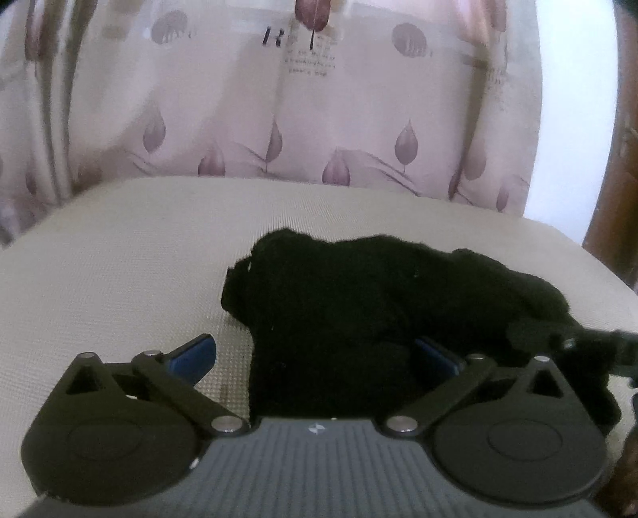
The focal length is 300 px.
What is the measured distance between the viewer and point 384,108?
0.53 m

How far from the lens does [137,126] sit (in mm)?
477

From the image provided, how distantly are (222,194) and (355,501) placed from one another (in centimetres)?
49.0

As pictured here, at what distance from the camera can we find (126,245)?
11.49 inches

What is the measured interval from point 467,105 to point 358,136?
0.858 feet

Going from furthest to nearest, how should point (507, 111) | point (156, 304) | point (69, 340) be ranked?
point (507, 111), point (156, 304), point (69, 340)

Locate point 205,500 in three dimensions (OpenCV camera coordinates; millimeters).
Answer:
(-20, 42, 36)

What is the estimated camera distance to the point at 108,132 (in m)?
0.44

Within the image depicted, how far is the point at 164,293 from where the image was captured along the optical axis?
0.753 feet

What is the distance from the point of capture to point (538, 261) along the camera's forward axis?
16.61 inches

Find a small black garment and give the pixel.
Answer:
(360, 295)

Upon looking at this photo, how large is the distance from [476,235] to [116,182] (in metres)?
0.71

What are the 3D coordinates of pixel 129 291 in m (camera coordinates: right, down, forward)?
(-0.166, 0.027, 0.223)

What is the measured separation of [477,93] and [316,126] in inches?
14.32

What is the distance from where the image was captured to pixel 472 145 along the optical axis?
554 millimetres

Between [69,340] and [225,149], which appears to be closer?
[69,340]

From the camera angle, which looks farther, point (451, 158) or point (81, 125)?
point (451, 158)

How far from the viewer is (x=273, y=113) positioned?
50.6 centimetres
